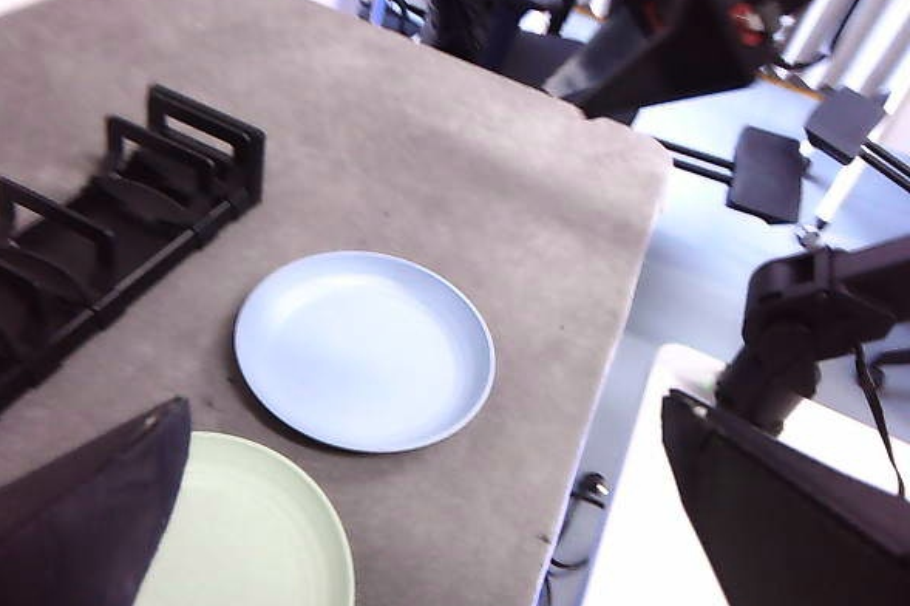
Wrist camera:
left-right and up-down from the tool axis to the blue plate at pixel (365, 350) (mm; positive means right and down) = -50, 180
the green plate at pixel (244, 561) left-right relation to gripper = left
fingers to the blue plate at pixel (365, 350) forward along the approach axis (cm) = 38.8
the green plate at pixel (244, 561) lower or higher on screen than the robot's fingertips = lower
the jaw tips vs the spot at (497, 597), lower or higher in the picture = higher
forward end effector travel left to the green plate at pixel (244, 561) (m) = 0.218
